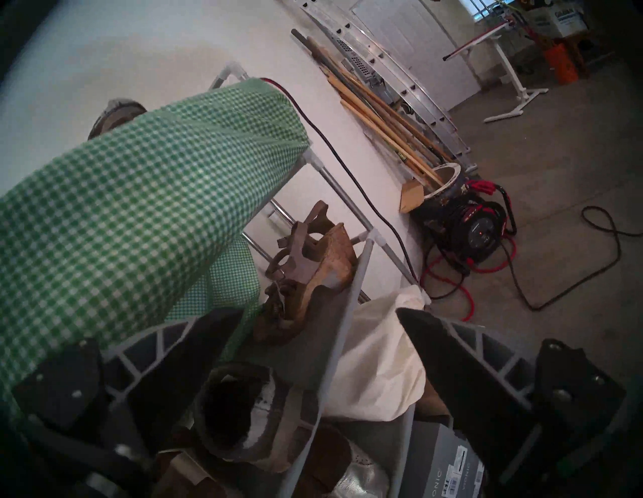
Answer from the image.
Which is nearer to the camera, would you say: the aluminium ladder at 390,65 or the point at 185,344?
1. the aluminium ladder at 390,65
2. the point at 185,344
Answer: 2.
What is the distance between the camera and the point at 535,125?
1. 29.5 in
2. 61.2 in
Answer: 2.
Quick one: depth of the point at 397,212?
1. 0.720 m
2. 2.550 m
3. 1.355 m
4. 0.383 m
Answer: 3.
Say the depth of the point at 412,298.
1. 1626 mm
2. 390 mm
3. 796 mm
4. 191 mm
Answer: 2.
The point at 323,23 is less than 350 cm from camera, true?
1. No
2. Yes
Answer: 2.
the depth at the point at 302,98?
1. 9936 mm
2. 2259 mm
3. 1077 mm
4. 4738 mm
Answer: 3.
